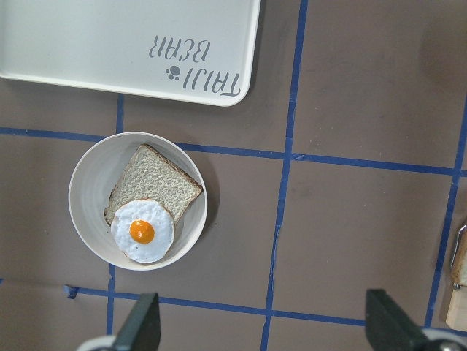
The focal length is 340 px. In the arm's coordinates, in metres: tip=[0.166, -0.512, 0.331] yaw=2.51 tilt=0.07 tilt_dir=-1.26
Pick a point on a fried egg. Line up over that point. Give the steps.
Fried egg: pixel (141, 227)
Where the gripper would land: (256, 198)
Offset right in the picture: about -0.161 m
Offset up in the picture: about -0.034 m
Picture right, in the arm's axes = (cos(yaw), sin(yaw)) = (cos(2.51), sin(2.51)) = (-0.807, 0.590)
Picture up, in the arm's axes = (-sin(yaw), cos(yaw)) = (-0.590, -0.807)
Move = offset right * picture right + offset up * picture up = -0.161 * (-0.807, 0.590) + (-0.034) * (-0.590, -0.807) = (0.150, -0.068) m
Target = tip + move = (0.166, -0.512) + (0.150, -0.068) = (0.316, -0.580) m
Distance to move = sqrt(0.150^2 + (-0.068)^2) = 0.165 m
Lined up to begin with (within 0.02 m)? 0.165 >= 0.02, so no
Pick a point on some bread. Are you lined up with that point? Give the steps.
Bread: pixel (149, 175)
Where the gripper would land: (256, 198)
Offset right in the picture: about -0.149 m
Offset up in the picture: about 0.038 m
Picture right, in the arm's axes = (cos(yaw), sin(yaw)) = (cos(2.51), sin(2.51)) = (-0.807, 0.590)
Picture up, in the arm's axes = (-sin(yaw), cos(yaw)) = (-0.590, -0.807)
Move = offset right * picture right + offset up * picture up = -0.149 * (-0.807, 0.590) + 0.038 * (-0.590, -0.807) = (0.098, -0.119) m
Target = tip + move = (0.166, -0.512) + (0.098, -0.119) = (0.264, -0.631) m
Distance to move = sqrt(0.098^2 + (-0.119)^2) = 0.154 m
Lined up (within 0.02 m)? 0.154 >= 0.02, so no
